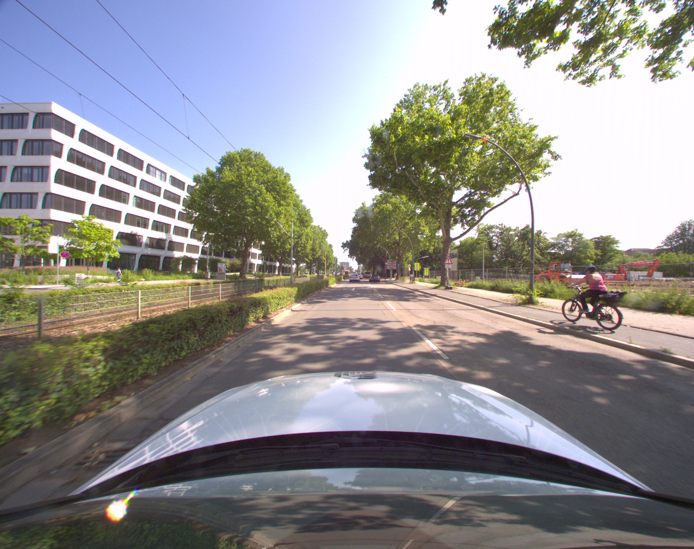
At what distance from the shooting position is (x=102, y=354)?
9.72ft

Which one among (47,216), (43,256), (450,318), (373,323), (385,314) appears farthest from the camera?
(47,216)

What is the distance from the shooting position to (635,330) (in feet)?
22.4

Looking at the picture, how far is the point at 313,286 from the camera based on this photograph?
60.1 feet

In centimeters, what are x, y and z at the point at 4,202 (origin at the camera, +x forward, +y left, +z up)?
(3513, 4702, 936)

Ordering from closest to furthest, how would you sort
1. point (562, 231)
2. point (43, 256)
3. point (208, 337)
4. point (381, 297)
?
point (208, 337) → point (381, 297) → point (43, 256) → point (562, 231)

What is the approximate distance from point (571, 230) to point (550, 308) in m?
54.8

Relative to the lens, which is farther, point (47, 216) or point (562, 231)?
point (562, 231)

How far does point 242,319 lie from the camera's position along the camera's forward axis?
659cm

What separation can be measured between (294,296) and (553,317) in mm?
10428

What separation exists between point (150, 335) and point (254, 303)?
397cm

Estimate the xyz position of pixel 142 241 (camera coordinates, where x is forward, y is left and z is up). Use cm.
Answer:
(4893, 3945, 590)

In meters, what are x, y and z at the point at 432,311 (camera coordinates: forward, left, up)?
(10.41, -3.25, -1.51)

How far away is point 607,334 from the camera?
6.37 meters

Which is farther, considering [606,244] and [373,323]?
[606,244]

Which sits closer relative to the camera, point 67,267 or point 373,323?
point 373,323

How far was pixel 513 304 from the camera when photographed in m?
12.5

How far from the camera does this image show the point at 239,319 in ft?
21.0

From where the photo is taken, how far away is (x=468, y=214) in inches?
980

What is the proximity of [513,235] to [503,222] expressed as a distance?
5630 mm

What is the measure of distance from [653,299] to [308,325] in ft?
44.0

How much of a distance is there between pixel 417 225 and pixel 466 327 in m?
35.1

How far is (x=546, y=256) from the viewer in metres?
51.8
